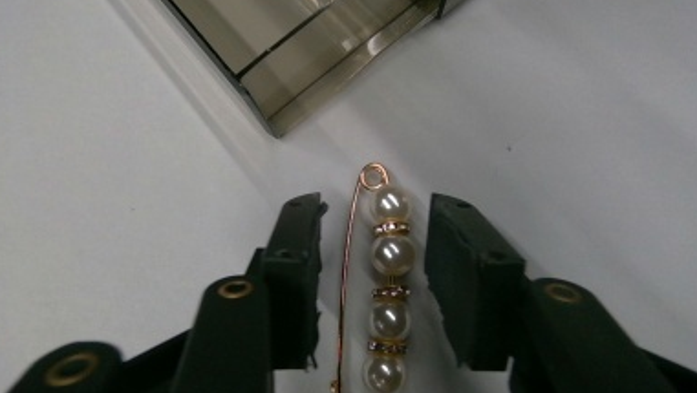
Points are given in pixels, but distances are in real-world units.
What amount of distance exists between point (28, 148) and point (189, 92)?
0.05 metres

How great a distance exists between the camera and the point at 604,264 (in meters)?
0.11

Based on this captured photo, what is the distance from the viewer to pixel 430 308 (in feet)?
0.35

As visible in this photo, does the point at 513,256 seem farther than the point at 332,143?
No

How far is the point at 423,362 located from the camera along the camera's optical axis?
10.3 cm

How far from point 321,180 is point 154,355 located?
66 mm

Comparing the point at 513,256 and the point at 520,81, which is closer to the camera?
the point at 513,256

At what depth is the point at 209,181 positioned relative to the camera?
0.379 ft

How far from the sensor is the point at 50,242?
11.2 centimetres

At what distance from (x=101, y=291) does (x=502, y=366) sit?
0.10 meters

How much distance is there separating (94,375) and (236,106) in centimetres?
8.7

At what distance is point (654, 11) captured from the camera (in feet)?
0.42

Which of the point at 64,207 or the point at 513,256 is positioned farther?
the point at 64,207

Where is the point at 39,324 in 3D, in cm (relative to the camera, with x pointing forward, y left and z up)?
(10.7, 8.7, -3.6)

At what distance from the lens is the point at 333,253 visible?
0.11 m

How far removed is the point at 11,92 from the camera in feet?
0.41

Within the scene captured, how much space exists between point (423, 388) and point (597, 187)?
0.246 ft

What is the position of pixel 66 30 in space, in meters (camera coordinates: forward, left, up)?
(0.129, 0.095, 0.056)

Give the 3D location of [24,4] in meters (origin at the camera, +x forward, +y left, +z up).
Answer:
(0.132, 0.112, 0.066)

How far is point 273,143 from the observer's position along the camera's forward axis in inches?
4.66

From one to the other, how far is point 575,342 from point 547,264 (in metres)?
0.06
